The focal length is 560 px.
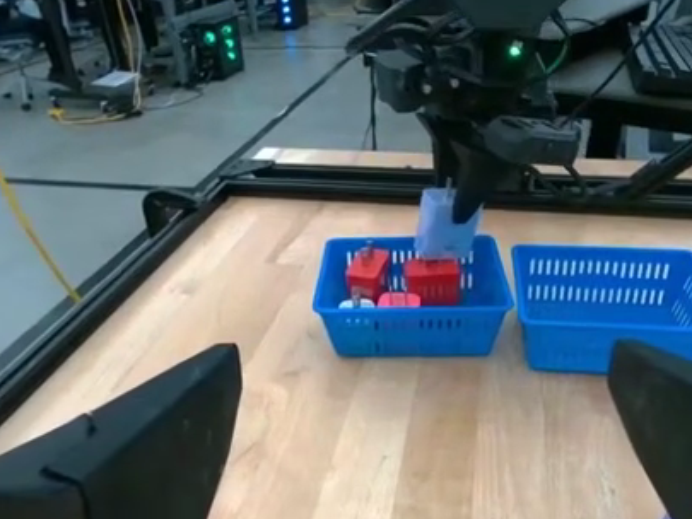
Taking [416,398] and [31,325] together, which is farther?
[31,325]

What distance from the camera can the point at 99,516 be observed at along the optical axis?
63 millimetres

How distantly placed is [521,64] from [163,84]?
4.88 meters

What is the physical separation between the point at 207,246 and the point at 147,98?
4.22 meters

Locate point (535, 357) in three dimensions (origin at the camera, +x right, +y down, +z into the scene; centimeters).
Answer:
(14.4, 7.4, 41.2)

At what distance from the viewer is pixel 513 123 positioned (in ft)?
1.13

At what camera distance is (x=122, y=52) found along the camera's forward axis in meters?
4.41

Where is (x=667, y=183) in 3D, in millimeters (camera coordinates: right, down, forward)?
(390, -92, 650)

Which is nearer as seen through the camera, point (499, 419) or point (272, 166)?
point (499, 419)

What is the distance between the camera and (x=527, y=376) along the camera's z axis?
419 mm

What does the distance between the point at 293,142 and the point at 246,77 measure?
6.090 feet

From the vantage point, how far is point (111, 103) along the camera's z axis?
4110mm

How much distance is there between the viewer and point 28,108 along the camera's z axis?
4392 millimetres

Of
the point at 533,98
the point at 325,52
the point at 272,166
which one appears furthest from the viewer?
the point at 325,52

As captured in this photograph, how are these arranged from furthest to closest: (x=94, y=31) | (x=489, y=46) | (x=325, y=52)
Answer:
(x=325, y=52)
(x=94, y=31)
(x=489, y=46)

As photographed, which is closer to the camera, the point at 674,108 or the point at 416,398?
the point at 416,398

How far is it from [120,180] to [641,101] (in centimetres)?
276.7

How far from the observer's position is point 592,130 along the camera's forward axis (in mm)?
898

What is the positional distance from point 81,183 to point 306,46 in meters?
3.17

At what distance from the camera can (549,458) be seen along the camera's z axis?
0.35m

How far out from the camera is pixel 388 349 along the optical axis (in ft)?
1.45

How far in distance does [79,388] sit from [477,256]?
0.35 meters

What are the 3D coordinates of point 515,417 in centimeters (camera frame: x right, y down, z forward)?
(12.0, 11.2, 38.5)
